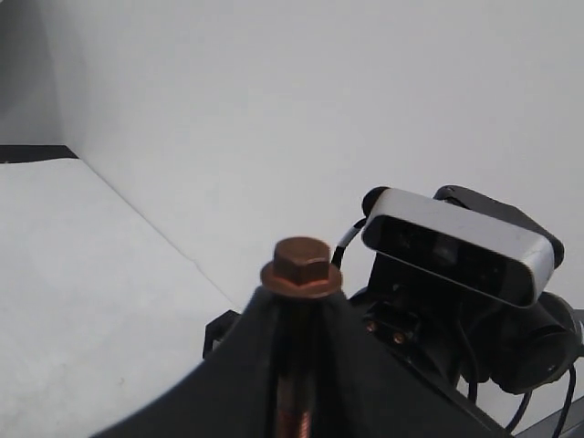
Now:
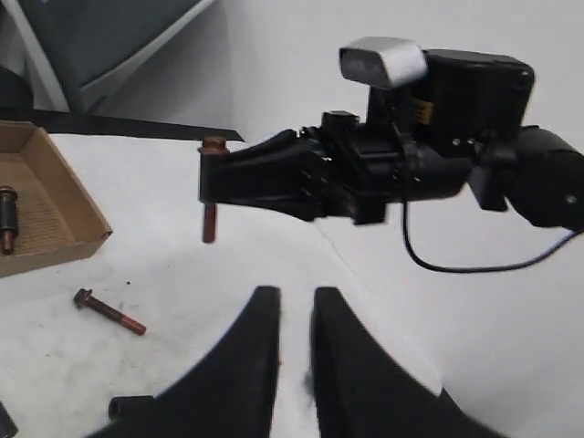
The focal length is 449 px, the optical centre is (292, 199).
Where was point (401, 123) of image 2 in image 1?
moved
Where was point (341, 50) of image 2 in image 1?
moved
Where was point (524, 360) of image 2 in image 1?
hidden
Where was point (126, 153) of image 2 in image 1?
out of view
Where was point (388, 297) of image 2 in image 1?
hidden
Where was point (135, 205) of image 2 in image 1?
out of view
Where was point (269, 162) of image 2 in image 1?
moved
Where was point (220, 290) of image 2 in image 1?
[50, 359]
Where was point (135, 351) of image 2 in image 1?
out of view
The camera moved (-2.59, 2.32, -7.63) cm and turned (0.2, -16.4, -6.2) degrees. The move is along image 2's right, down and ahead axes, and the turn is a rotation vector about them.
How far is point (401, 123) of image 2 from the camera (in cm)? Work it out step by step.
Match in image 1: it moved, so can't triangulate
Depth ≈ 29.9 cm
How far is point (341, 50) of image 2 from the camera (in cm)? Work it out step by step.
Match in image 1: it moved, so can't triangulate
Depth ≈ 31.8 cm
